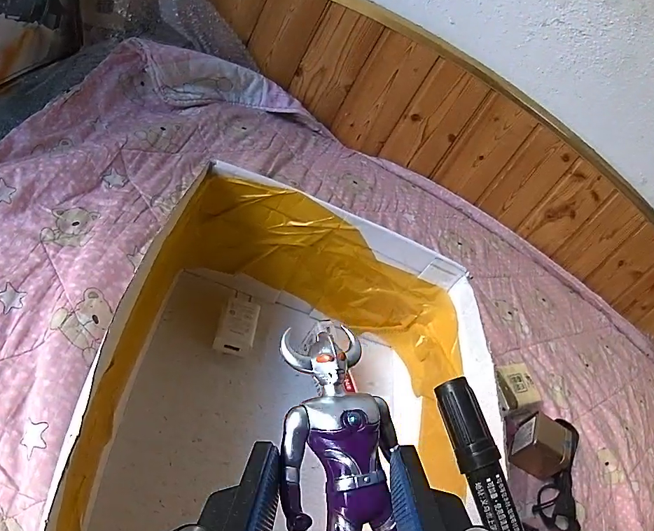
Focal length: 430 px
**Question:** How far from the camera would you say point (150, 509) is?
**Answer:** 224mm or so.

**Question:** Could you estimate how far point (329, 262) is from the camera?
**Answer:** It's roughly 356mm from the lens.

**Question:** How far away does point (520, 329) sit from the point where this was shot?
**Answer:** Estimated at 551mm.

